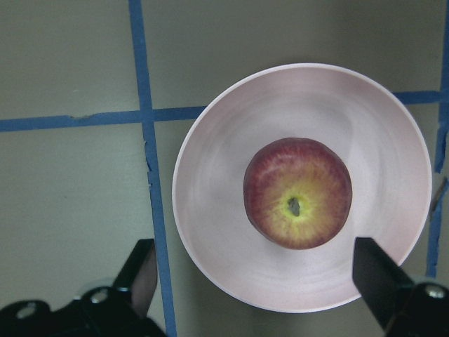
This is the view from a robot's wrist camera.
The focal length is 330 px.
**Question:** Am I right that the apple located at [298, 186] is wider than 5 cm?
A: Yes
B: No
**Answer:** A

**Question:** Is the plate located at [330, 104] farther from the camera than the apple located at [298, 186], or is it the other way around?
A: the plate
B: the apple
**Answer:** A

